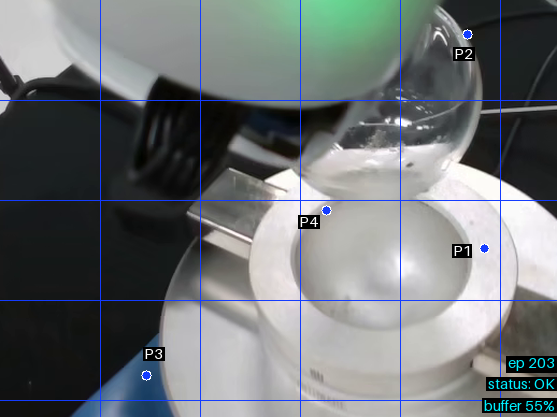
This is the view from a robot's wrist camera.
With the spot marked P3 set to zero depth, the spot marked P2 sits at 214 mm.
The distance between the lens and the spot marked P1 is 188 mm.
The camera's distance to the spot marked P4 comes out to 208 mm.
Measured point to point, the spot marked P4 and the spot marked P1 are 50 mm apart.
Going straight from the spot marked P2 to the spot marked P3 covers 333 mm.
